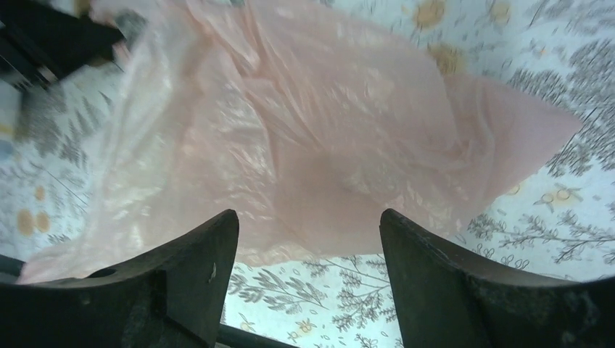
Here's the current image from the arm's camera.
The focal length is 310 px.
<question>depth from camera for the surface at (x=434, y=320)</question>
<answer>roughly 85 millimetres</answer>
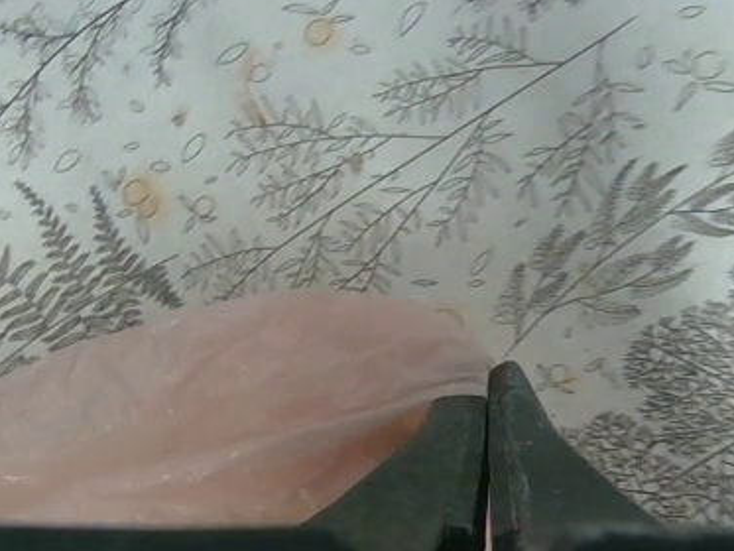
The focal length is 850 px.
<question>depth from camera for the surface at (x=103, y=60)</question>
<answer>roughly 288 millimetres</answer>
